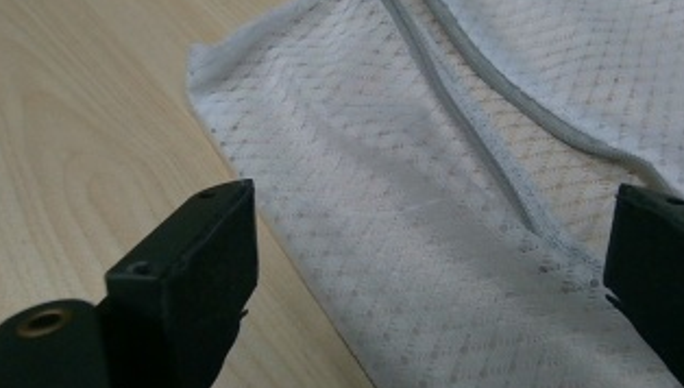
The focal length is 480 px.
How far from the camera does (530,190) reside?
0.446ft

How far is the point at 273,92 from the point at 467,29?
0.074 meters

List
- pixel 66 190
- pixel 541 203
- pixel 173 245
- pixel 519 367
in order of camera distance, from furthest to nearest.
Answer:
pixel 66 190 → pixel 541 203 → pixel 519 367 → pixel 173 245

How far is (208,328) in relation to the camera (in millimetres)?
76

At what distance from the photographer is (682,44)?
15.6cm

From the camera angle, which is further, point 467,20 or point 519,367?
point 467,20

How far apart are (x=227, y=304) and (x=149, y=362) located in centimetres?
1.7

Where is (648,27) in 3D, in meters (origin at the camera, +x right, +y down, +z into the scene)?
(0.113, -0.062, 0.162)

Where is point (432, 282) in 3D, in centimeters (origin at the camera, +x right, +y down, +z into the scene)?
(2.4, 2.3, 12.6)

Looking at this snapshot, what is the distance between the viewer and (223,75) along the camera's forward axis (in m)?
0.172

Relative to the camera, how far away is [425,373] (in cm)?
11.5

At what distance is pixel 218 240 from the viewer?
0.257 feet

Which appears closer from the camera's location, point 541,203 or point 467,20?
point 541,203

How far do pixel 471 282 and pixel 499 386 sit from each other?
0.026 meters

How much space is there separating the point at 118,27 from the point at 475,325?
175mm

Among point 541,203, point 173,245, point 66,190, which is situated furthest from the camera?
point 66,190

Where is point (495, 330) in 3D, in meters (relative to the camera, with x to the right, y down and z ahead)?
(0.039, 0.034, 0.118)

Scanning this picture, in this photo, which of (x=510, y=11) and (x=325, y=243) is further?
(x=510, y=11)

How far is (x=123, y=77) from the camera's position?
0.179 metres

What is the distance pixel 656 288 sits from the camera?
76 millimetres

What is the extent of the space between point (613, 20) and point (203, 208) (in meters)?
0.163

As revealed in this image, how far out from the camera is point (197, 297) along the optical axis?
72 millimetres

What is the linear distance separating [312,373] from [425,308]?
0.033m
